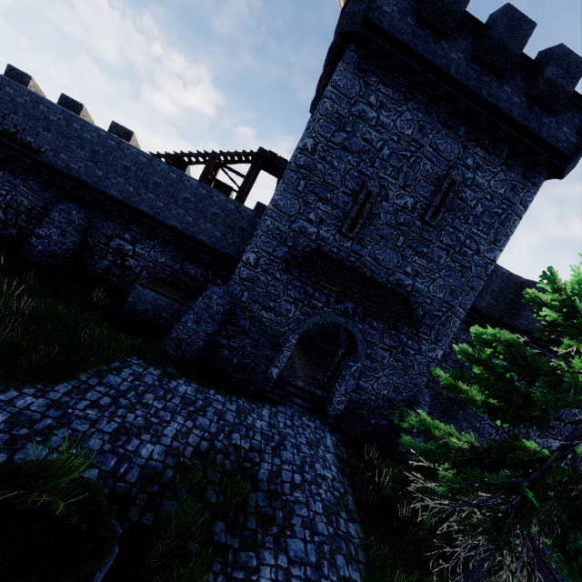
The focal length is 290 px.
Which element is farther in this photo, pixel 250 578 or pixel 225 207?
pixel 225 207

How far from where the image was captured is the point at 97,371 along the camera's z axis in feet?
26.6

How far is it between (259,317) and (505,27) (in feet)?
45.2

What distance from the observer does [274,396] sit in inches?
491

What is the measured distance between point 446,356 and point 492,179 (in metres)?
9.36

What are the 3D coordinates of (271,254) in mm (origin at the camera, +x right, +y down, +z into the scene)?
(-791, -1489, 11766)

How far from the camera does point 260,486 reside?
758 cm

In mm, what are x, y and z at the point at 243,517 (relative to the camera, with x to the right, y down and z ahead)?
(-1066, 5068, 6500)

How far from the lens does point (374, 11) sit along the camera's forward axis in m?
10.3

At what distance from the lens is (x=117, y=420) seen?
7.02m

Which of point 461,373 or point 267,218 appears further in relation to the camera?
point 267,218

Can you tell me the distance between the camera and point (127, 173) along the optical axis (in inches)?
539

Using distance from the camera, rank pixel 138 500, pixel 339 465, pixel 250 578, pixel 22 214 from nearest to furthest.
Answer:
pixel 250 578 < pixel 138 500 < pixel 339 465 < pixel 22 214

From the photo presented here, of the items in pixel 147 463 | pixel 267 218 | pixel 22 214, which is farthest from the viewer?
pixel 22 214

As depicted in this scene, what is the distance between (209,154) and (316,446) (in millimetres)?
14111

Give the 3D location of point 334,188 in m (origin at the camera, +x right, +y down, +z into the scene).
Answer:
(1.72, -4.07, 11.59)

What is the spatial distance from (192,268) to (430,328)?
11.8 m

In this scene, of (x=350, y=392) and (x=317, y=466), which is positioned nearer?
(x=317, y=466)

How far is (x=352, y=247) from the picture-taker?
12008 millimetres

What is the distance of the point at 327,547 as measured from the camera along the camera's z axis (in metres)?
6.54

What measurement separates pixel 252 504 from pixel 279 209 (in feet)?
31.2

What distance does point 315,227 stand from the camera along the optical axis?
11758mm

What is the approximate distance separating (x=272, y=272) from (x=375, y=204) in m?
5.01
